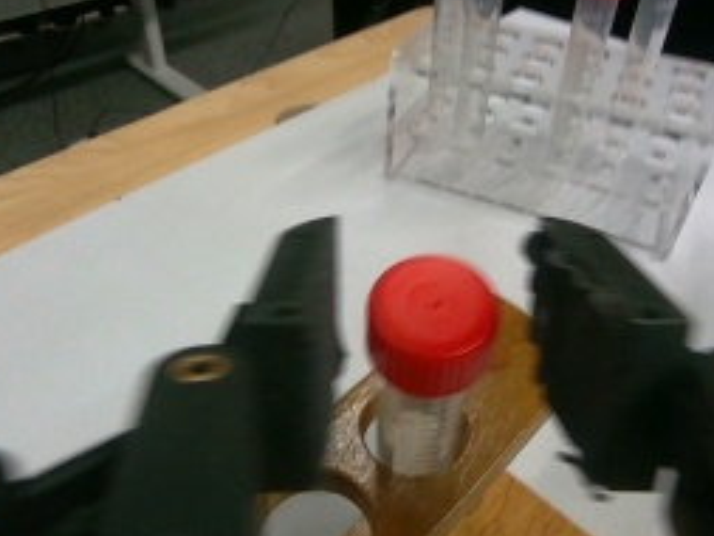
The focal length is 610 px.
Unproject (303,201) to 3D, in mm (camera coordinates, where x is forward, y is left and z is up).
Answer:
(329, 28, 36)

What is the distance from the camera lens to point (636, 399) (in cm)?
7.0

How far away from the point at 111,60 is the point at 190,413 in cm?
200.1

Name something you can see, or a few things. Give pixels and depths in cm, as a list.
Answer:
- tube (430, 362): 7.9 cm
- wooden rack (461, 475): 12.0 cm

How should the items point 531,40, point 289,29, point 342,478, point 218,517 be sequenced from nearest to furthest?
1. point 218,517
2. point 342,478
3. point 531,40
4. point 289,29

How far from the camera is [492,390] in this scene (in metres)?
0.138

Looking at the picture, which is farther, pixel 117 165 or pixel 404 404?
pixel 117 165

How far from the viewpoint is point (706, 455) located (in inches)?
2.40

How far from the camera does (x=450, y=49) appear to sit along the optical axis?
30.6cm

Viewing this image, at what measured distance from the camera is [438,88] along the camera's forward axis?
30.1cm

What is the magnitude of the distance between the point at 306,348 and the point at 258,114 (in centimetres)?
38.5

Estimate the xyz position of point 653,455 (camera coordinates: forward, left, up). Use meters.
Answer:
(0.070, -0.034, -0.022)

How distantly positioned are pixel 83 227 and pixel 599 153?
0.834 ft

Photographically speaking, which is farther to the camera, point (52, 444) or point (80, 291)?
point (80, 291)

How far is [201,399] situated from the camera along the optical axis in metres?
0.064

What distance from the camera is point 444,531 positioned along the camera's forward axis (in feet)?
0.376

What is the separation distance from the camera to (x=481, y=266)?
0.961 feet

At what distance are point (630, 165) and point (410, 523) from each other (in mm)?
225
